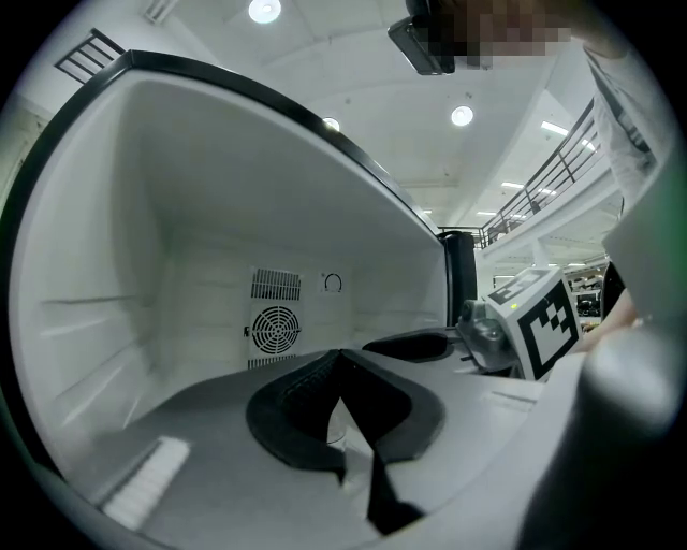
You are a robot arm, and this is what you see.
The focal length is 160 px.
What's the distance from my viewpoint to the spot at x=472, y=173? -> roughly 443.9 cm
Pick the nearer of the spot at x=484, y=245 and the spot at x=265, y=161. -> the spot at x=265, y=161
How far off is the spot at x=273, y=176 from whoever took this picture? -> roughly 10.7 cm
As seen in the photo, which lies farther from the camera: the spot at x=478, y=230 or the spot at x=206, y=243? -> the spot at x=478, y=230
